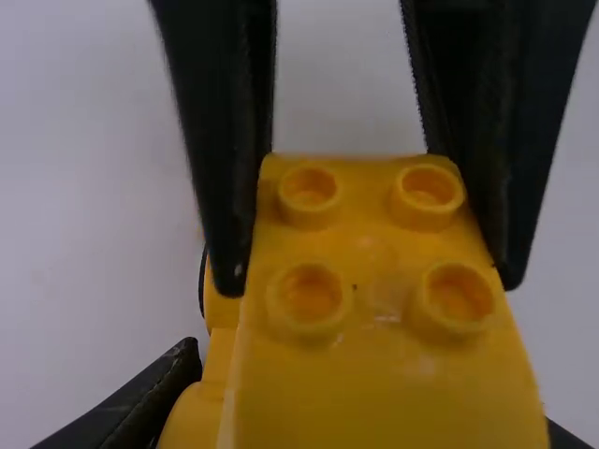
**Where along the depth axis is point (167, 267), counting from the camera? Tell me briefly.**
Measured from the camera, point (167, 267) is 0.114m away.

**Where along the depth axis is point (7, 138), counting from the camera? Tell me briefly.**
Measured from the camera, point (7, 138) is 0.142m away.

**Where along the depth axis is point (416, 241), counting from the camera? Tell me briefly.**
Measured from the camera, point (416, 241) is 0.050m away.

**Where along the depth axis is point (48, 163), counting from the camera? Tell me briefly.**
Measured from the camera, point (48, 163) is 0.136m away.

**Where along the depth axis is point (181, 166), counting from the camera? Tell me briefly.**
Measured from the camera, point (181, 166) is 0.137m away.

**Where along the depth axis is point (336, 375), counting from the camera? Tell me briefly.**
Measured from the camera, point (336, 375) is 0.041m away.

